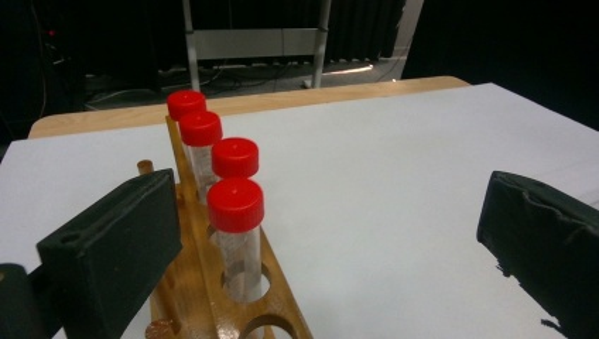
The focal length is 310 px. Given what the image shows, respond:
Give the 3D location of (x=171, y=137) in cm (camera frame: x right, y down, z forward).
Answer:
(-9.4, -2.4, 22.5)

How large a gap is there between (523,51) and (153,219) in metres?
1.27

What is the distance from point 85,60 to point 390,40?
2.19 m

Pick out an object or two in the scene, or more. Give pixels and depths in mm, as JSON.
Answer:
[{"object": "wooden rack", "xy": [212, 281], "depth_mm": 135}]

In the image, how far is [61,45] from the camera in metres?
1.56

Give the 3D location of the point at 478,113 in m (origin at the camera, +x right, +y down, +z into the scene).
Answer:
(0.300, -0.095, 0.513)

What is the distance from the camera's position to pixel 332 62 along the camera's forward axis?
247.7 cm

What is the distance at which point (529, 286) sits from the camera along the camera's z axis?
70 millimetres

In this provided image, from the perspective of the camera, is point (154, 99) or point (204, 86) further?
point (204, 86)

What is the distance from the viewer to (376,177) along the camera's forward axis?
1.143ft

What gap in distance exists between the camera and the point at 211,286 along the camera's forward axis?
134mm

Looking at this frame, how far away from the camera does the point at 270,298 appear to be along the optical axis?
0.13 meters

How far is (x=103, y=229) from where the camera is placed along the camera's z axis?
2.30 inches

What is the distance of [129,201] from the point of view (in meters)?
0.07

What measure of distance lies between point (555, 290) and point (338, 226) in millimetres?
221

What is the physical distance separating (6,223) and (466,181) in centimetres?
45.2

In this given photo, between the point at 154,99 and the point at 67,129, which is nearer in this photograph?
the point at 67,129

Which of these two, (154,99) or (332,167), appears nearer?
(332,167)
